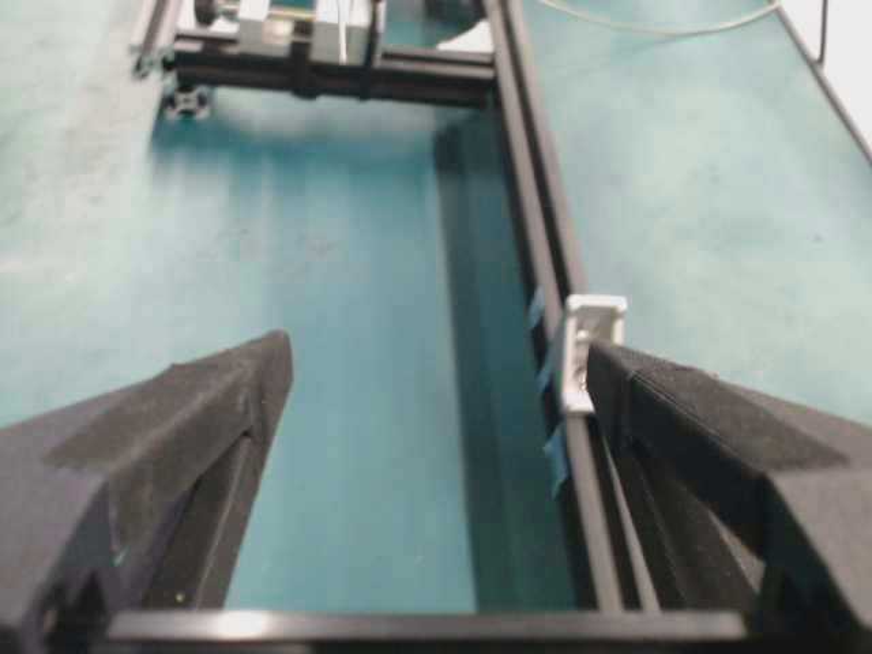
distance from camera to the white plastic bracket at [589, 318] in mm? 289
